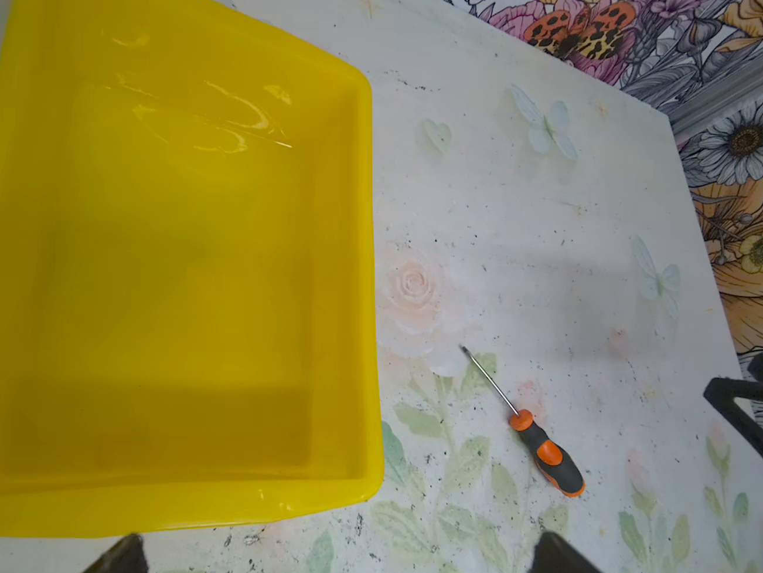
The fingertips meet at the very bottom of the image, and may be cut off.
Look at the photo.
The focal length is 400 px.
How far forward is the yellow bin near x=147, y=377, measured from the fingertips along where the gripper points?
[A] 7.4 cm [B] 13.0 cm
[B] 13.0 cm

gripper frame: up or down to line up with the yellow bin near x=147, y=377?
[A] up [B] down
[B] down

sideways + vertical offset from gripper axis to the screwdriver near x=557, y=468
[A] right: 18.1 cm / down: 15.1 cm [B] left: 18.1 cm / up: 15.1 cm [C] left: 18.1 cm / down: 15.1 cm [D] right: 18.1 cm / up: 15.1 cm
[A] right: 18.1 cm / down: 15.1 cm

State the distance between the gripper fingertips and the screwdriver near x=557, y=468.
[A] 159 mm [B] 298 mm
[B] 298 mm

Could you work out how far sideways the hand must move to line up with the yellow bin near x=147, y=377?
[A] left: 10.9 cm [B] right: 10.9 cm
[A] left: 10.9 cm

